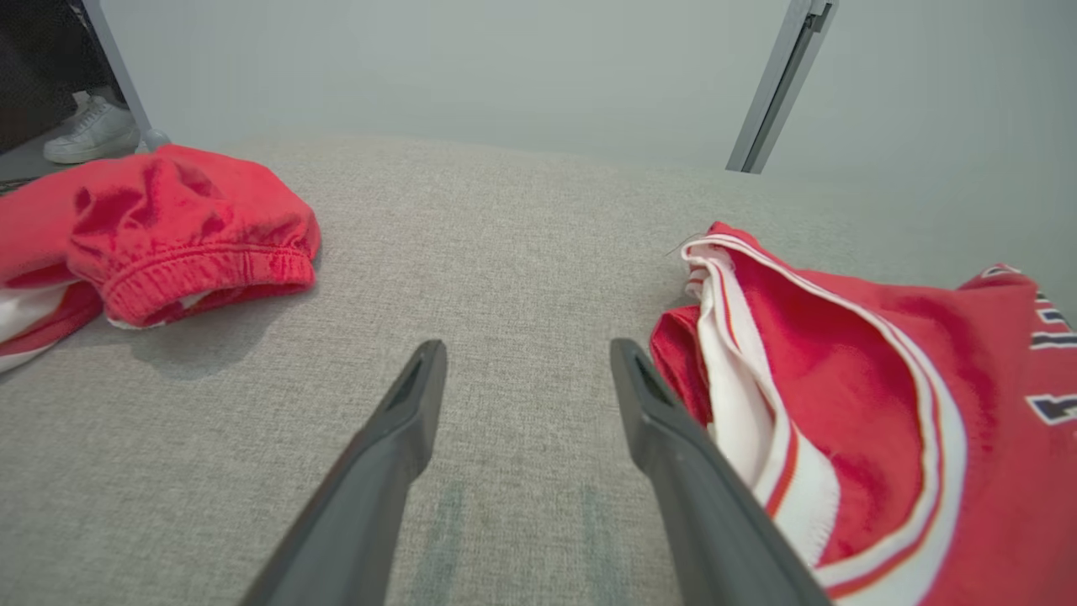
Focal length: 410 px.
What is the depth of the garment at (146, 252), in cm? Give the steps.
True span ≈ 6.5 cm
Endpoints: (122, 159), (165, 322)
Apparent span = √((165 − 122)² + (322 − 159)²) = 169 px
Distance from the camera = focal length × true span / apparent span = 410 × 6.5 / 169 = 15.8 cm
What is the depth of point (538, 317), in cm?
20.3
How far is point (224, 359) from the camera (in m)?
0.174
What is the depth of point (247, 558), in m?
0.126
